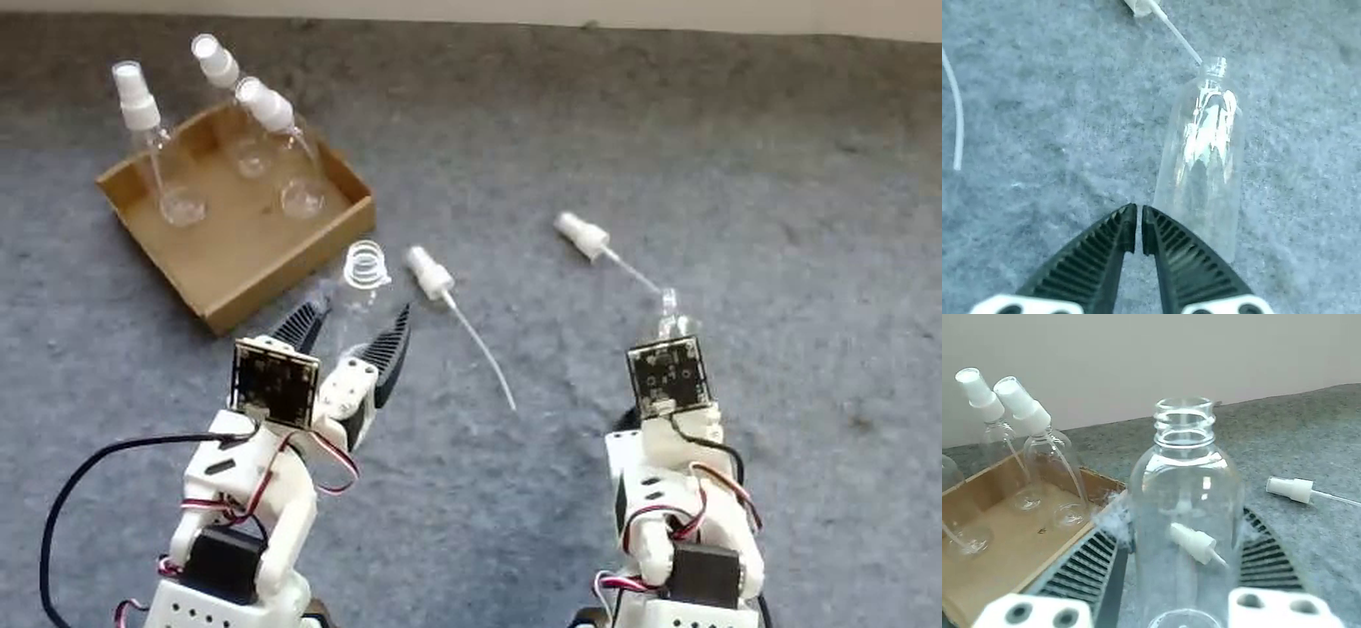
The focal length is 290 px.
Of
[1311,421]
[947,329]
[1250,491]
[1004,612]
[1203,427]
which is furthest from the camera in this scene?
[1311,421]

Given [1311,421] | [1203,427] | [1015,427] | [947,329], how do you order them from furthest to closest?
1. [1311,421]
2. [947,329]
3. [1015,427]
4. [1203,427]

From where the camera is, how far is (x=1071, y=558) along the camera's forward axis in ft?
0.33

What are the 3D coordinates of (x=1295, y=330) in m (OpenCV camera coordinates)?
(0.219, -0.211, 0.449)

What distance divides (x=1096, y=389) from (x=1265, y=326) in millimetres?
265

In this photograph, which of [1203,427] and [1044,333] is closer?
[1203,427]

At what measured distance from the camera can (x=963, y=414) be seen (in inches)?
16.47

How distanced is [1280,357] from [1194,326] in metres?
0.15

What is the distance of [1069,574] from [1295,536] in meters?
0.23

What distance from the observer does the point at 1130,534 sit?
0.379 ft

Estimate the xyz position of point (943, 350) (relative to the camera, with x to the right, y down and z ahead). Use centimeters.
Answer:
(-26.1, -15.1, 36.9)

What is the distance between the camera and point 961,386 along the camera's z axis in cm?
22.8

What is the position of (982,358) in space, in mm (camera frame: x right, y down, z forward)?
(-219, -145, 384)

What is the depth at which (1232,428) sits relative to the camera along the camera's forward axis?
1.406 ft

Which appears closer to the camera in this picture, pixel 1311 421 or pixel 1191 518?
pixel 1191 518

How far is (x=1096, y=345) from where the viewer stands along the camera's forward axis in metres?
0.40

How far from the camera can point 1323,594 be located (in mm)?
220

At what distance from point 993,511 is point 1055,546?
0.314ft

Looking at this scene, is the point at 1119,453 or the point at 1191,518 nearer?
the point at 1191,518

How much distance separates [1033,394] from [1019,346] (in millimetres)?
66

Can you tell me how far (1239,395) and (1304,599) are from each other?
45.9 cm

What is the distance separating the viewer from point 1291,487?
0.963 feet

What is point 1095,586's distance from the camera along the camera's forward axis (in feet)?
0.30
